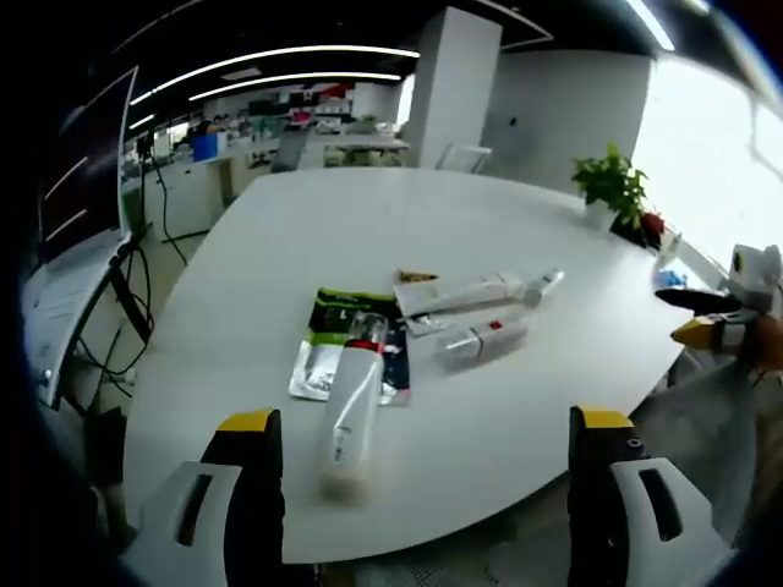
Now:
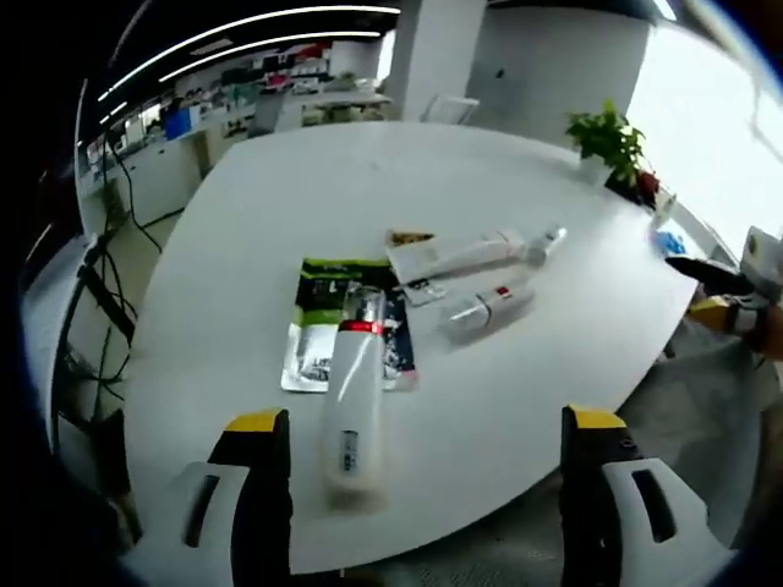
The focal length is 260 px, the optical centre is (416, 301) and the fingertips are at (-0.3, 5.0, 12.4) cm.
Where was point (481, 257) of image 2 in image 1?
[479, 296]
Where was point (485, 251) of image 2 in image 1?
[482, 291]
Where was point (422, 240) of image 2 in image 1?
[427, 280]
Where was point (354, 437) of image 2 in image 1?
[349, 437]
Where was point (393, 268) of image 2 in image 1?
[398, 302]
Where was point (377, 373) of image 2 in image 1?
[374, 388]
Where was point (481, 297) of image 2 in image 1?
[474, 330]
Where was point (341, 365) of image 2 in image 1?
[343, 377]
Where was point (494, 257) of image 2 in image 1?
[492, 297]
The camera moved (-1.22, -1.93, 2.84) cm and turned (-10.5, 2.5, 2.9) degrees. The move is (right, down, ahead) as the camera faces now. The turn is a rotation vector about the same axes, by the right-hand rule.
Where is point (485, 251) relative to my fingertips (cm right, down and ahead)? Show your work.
In image 1: (482, 291)
Lens distortion: too large to triangulate
Estimated depth ≈ 31.2 cm
Right of the camera ≈ 8.5 cm
Down from the camera ≈ -6.2 cm
Offset = (right, down, depth) − fingertips = (8.5, -6.2, 31.2) − (-0.3, 5.0, 12.4) = (8.8, -11.2, 18.8) cm
Between the fingers? no
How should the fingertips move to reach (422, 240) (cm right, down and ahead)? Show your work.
In image 1: (427, 280)
Lens distortion: too large to triangulate
Estimated depth ≈ 34.2 cm
Right of the camera ≈ 0.8 cm
Down from the camera ≈ -8.2 cm
Offset = (right, down, depth) − fingertips = (0.8, -8.2, 34.2) − (-0.3, 5.0, 12.4) = (1.1, -13.2, 21.8) cm
Between the fingers? no
